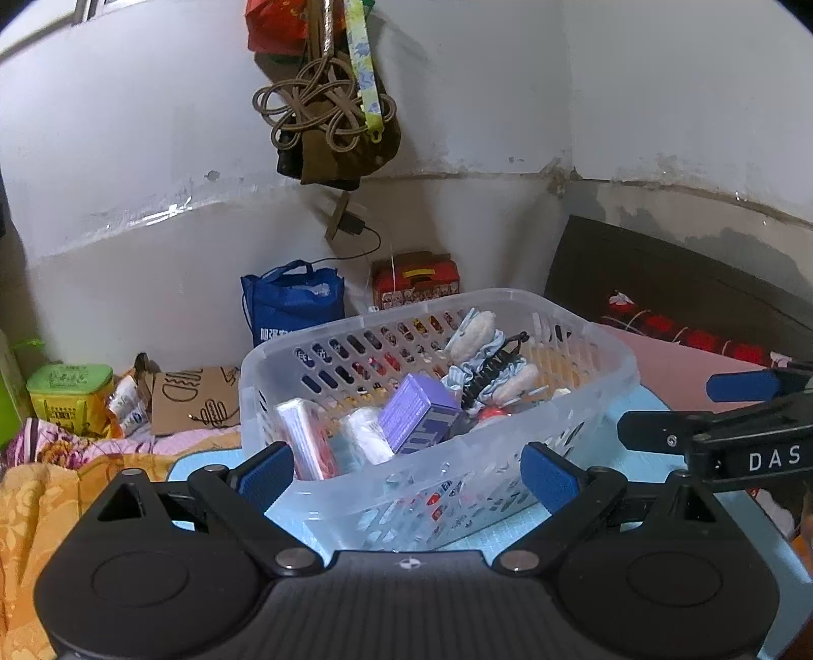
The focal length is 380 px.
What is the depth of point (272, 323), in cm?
89.1
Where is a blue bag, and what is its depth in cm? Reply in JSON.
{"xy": [292, 305], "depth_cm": 87.9}
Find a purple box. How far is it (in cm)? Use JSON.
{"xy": [419, 414], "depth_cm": 28.0}
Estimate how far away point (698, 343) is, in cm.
74.2
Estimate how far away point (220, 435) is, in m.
0.822
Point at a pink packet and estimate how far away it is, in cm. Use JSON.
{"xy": [305, 442], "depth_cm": 27.7}
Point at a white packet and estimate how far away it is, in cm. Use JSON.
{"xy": [364, 439], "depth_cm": 31.8}
